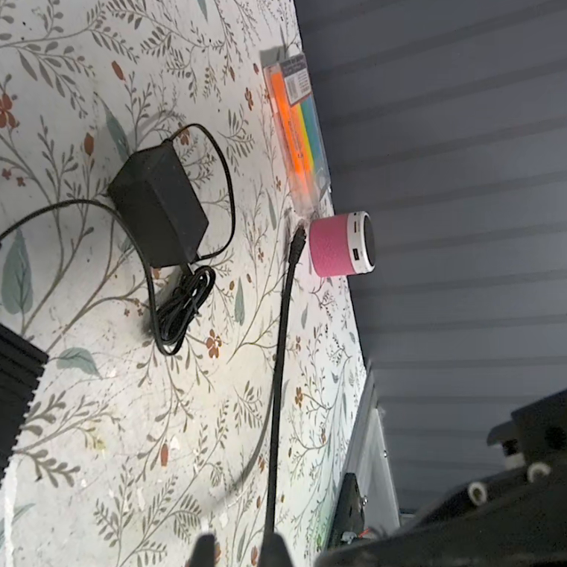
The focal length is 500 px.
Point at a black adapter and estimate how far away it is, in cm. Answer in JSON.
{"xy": [155, 197], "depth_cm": 23.9}
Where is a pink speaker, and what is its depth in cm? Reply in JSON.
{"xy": [343, 246], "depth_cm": 51.7}
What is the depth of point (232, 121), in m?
0.39
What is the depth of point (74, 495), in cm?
20.6
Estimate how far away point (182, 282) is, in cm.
28.7
